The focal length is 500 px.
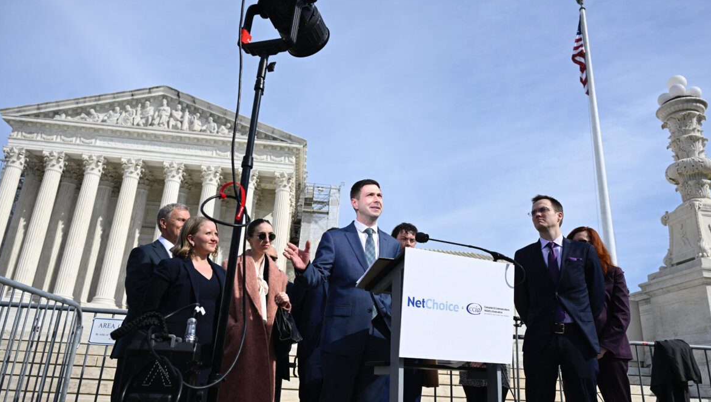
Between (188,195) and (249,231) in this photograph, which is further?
(188,195)

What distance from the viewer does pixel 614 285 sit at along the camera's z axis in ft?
16.0

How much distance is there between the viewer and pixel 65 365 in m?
5.34

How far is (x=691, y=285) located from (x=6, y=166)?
35.6 meters

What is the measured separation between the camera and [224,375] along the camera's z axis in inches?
109

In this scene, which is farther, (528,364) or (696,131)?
(696,131)

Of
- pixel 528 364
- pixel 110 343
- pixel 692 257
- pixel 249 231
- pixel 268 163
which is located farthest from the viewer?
pixel 268 163

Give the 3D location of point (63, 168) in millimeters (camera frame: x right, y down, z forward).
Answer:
(-18429, -2068, 32017)

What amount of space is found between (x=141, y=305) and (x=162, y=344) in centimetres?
121

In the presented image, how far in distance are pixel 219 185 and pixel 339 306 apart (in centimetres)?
3034

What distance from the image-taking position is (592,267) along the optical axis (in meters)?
4.27

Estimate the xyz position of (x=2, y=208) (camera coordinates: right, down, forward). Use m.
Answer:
(-20.83, 0.46, 30.08)

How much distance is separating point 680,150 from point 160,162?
29.0 metres

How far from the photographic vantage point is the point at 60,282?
96.2 feet

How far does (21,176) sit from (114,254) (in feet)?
33.1

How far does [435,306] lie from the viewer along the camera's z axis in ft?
9.94

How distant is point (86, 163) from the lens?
31.8 m

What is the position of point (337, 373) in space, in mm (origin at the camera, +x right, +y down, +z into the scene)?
(-127, 1248, 3629)

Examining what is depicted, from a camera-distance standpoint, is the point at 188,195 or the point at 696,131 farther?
the point at 188,195

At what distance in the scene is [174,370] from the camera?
9.18 feet

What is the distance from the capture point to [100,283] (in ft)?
96.0

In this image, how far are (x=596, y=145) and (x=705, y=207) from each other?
17.3 feet

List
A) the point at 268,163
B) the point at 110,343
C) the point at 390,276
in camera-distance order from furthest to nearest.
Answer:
1. the point at 268,163
2. the point at 110,343
3. the point at 390,276
